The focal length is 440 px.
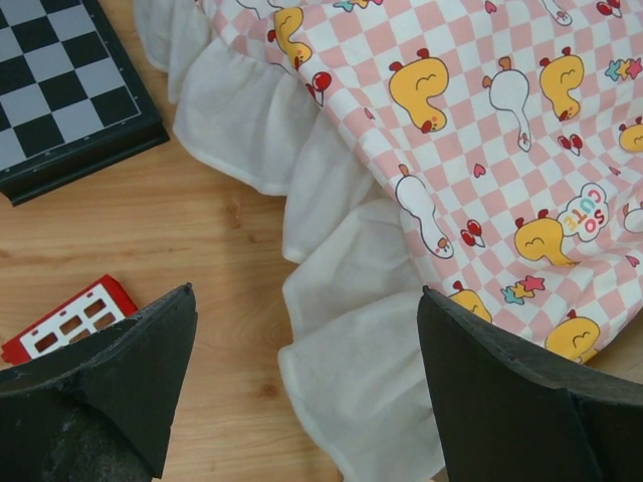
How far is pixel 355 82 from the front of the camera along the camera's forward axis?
10.66 inches

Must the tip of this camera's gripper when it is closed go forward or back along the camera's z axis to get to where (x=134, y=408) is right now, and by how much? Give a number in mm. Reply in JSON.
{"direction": "back", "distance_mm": 56}

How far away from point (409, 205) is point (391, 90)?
83 mm

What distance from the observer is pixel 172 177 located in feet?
1.406

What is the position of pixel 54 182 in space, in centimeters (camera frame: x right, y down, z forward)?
(-25.3, -5.6, 40.3)

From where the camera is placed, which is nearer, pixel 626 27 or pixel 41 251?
pixel 626 27

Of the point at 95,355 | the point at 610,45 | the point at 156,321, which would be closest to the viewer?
the point at 95,355

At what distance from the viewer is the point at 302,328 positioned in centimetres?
28.8

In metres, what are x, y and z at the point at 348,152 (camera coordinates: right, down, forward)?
(0.016, -0.055, 0.269)

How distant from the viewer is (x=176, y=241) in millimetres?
409

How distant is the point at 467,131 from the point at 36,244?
0.380 m

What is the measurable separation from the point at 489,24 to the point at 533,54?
0.139 feet

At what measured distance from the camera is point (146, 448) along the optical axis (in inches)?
3.93

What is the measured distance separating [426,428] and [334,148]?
0.586 feet

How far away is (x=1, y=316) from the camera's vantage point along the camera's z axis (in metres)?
0.367

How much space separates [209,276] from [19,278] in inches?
6.61

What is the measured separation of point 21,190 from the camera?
0.390m

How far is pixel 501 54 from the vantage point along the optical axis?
290 millimetres

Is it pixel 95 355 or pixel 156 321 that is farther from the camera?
pixel 156 321

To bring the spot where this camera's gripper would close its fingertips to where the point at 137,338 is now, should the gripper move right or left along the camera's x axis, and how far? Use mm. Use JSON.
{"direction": "left", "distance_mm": 36}

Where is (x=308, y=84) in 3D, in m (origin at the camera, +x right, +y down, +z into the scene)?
(-0.008, -0.096, 0.268)

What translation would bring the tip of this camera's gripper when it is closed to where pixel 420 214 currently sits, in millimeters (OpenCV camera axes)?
(60, -34, 93)

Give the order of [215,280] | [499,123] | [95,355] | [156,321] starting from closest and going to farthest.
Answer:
[95,355], [156,321], [499,123], [215,280]

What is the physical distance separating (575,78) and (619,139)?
0.218 ft

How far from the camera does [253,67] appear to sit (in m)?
0.310

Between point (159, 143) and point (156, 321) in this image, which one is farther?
point (159, 143)

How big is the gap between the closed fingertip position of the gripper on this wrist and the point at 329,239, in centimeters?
12.9
